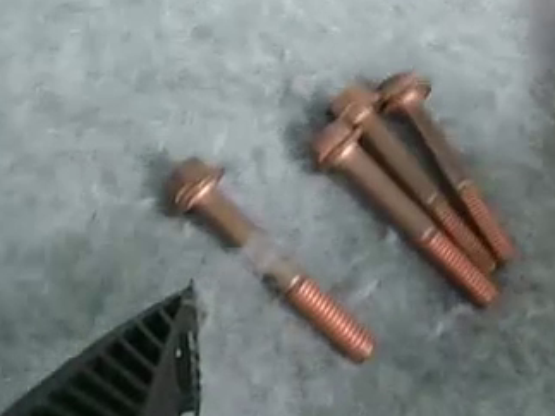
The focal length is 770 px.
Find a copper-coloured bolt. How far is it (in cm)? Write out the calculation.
Pixel: (191, 188)
Edge pixels: (176, 170), (373, 340)
Span in pixels = √((373 - 176)² + (340 - 170)²) = 260 px
Physical span ≈ 7.4 cm
Distance = focal length · physical span / span in pixels = 770 · 7.4 / 260 = 21.9 cm
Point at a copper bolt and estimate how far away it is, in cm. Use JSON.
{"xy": [406, 90], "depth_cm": 27.2}
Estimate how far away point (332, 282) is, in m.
0.229
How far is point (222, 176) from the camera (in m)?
0.227
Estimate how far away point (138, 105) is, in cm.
24.6
